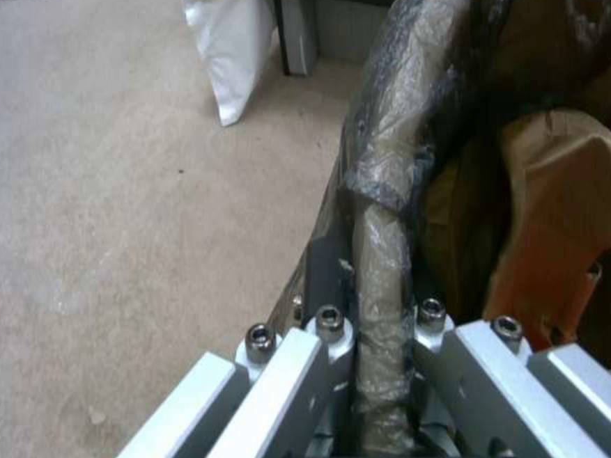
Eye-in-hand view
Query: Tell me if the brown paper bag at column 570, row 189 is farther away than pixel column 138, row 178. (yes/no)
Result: no
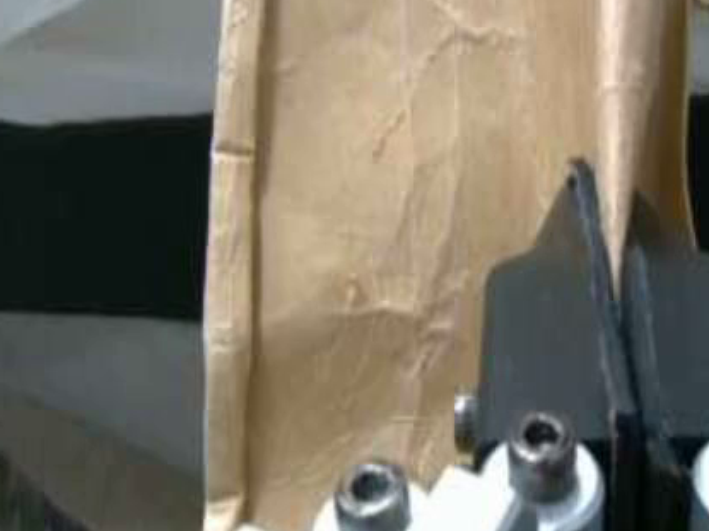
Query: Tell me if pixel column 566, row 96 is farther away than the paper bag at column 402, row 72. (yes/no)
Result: no
